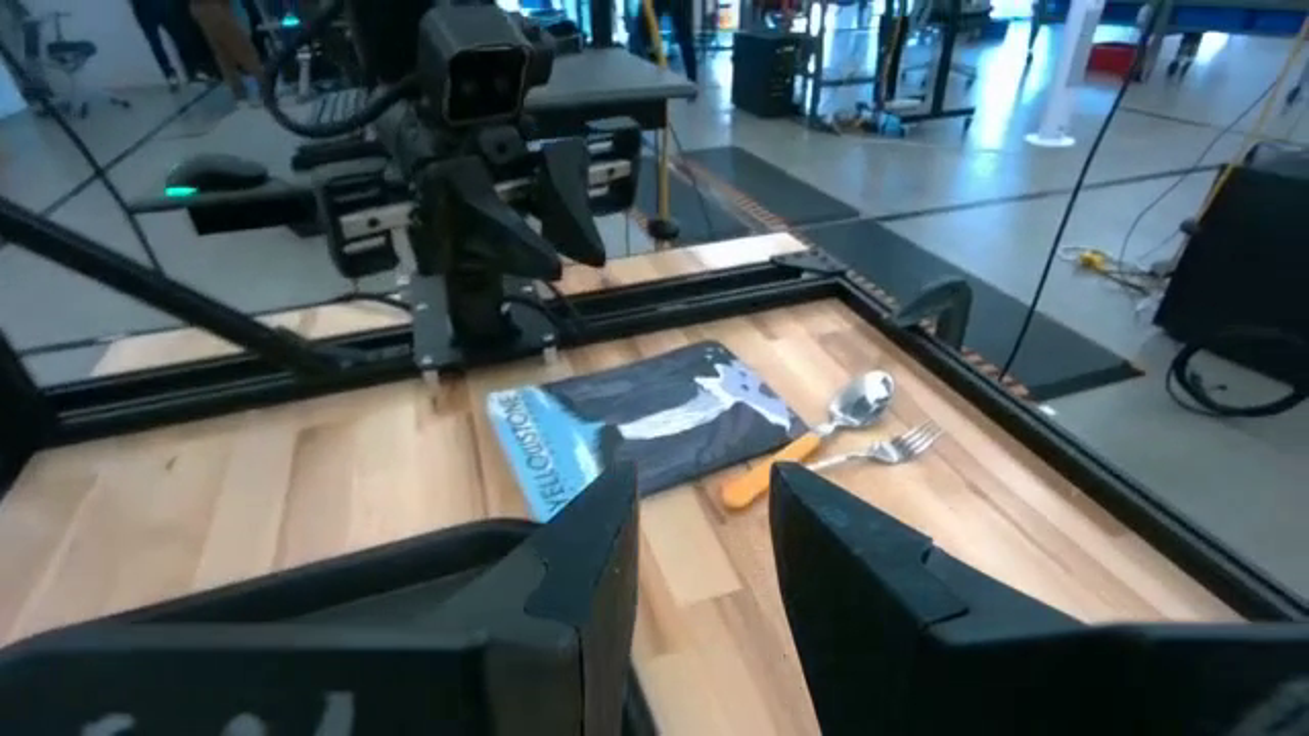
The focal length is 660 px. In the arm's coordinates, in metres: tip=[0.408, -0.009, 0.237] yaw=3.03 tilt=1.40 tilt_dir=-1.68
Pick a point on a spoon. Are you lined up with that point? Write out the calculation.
Spoon: at (860, 395)
Going straight down, the gripper lands: below the image
Error right in the image ~ 0.146 m
Error up in the image ~ 0.347 m
Image right, in the arm's axes = (cos(yaw), sin(yaw)) = (cos(3.03), sin(3.03)) = (-0.994, 0.111)
Image up, in the arm's axes = (-sin(yaw), cos(yaw)) = (-0.111, -0.994)
Move = error right * image right + error up * image up = 0.146 * (-0.994, 0.111) + 0.347 * (-0.111, -0.994) = (-0.184, -0.329) m
Goal = tip + move = (0.408, -0.009) + (-0.184, -0.329) = (0.224, -0.338) m
Distance to move = sqrt((-0.184)**2 + (-0.329)**2) = 0.377 m
Lined up (within 0.02 m)? 0.377 >= 0.02, so no
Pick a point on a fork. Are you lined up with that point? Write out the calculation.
Fork: at (900, 444)
Going straight down, the gripper lands: below the image
Error right in the image ~ 0.168 m
Error up in the image ~ 0.307 m
Image right, in the arm's axes = (cos(yaw), sin(yaw)) = (cos(3.03), sin(3.03)) = (-0.994, 0.111)
Image up, in the arm's axes = (-sin(yaw), cos(yaw)) = (-0.111, -0.994)
Move = error right * image right + error up * image up = 0.168 * (-0.994, 0.111) + 0.307 * (-0.111, -0.994) = (-0.201, -0.287) m
Goal = tip + move = (0.408, -0.009) + (-0.201, -0.287) = (0.207, -0.296) m
Distance to move = sqrt((-0.201)**2 + (-0.287)**2) = 0.350 m
Lined up (within 0.02 m)? 0.350 >= 0.02, so no
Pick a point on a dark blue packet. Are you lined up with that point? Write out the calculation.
Dark blue packet: at (637, 432)
Going straight down, the gripper lands: below the image
Error right in the image ~ -0.026 m
Error up in the image ~ 0.325 m
Image right, in the arm's axes = (cos(yaw), sin(yaw)) = (cos(3.03), sin(3.03)) = (-0.994, 0.111)
Image up, in the arm's axes = (-sin(yaw), cos(yaw)) = (-0.111, -0.994)
Move = error right * image right + error up * image up = -0.026 * (-0.994, 0.111) + 0.325 * (-0.111, -0.994) = (-0.010, -0.326) m
Goal = tip + move = (0.408, -0.009) + (-0.010, -0.326) = (0.398, -0.335) m
Distance to move = sqrt((-0.010)**2 + (-0.326)**2) = 0.326 m
Lined up (within 0.02 m)? 0.326 >= 0.02, so no
